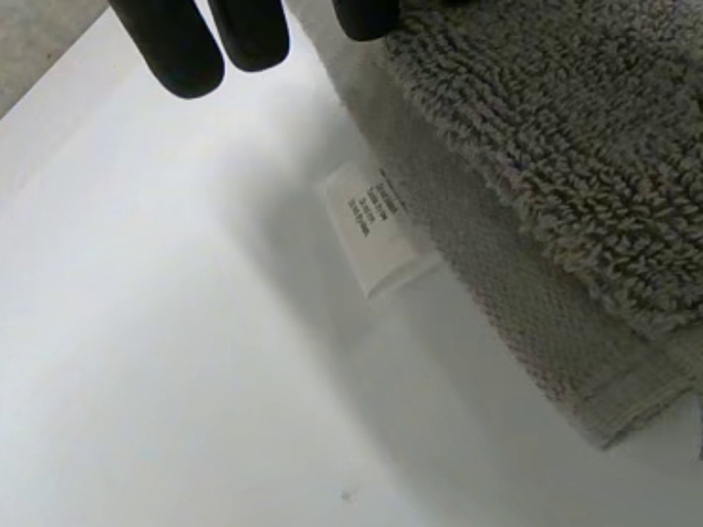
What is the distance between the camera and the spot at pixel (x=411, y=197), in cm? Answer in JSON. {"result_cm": 16.1}
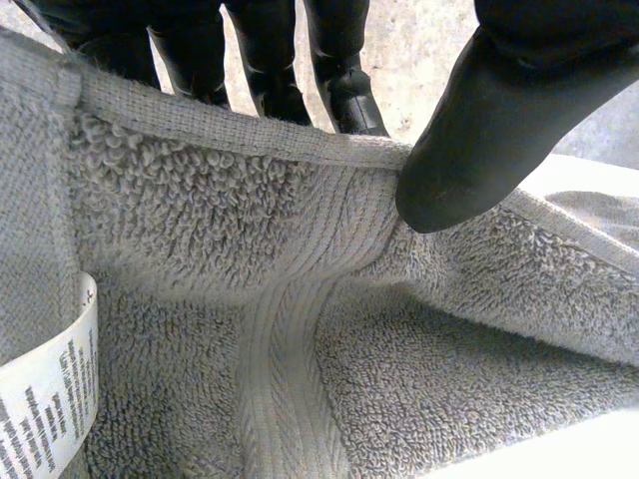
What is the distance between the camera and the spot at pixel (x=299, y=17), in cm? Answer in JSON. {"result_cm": 59.7}
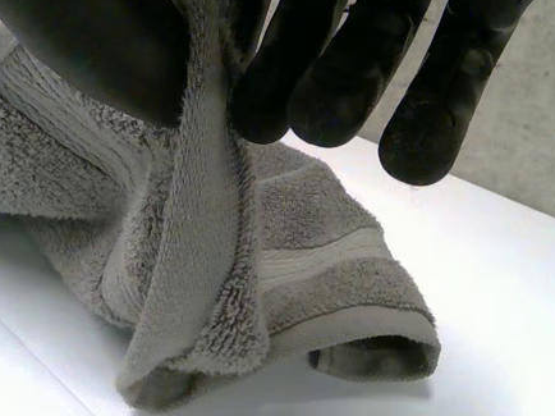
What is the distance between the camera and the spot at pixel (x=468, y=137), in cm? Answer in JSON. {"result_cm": 61.9}
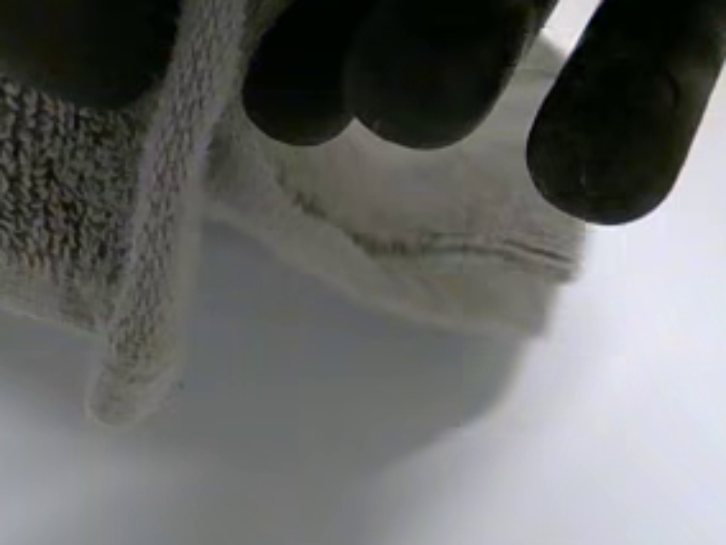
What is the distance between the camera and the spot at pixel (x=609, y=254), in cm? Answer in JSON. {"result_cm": 36.2}
